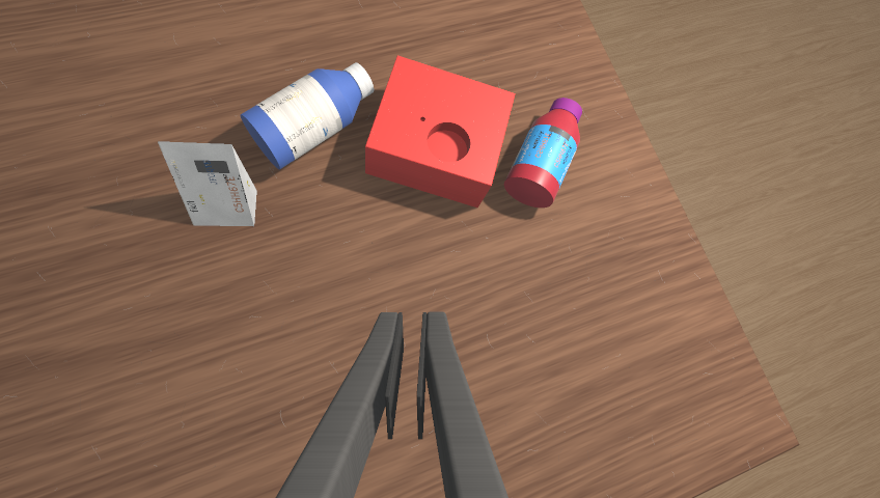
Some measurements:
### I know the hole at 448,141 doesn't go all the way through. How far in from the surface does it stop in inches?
About 0.6 inches.

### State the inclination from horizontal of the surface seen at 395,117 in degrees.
About 0°.

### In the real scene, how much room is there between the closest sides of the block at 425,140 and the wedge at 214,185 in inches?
About 3.8 inches.

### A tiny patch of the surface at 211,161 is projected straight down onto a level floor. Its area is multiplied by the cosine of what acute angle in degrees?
About 69°.

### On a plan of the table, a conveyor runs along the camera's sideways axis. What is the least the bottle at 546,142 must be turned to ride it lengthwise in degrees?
About 64°.

